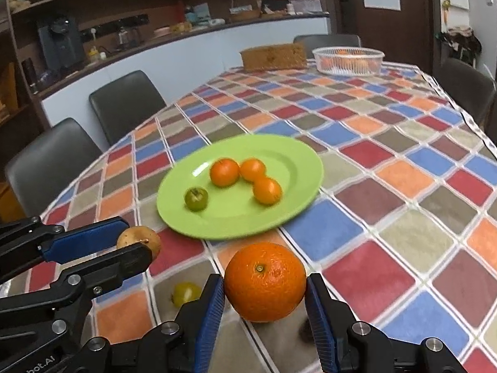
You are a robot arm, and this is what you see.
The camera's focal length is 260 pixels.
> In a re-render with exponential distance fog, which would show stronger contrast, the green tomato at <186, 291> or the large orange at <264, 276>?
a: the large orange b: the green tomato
a: the large orange
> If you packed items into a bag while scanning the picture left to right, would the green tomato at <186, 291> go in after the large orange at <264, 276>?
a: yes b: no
b: no
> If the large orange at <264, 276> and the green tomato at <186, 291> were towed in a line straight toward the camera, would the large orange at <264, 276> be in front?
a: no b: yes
b: yes
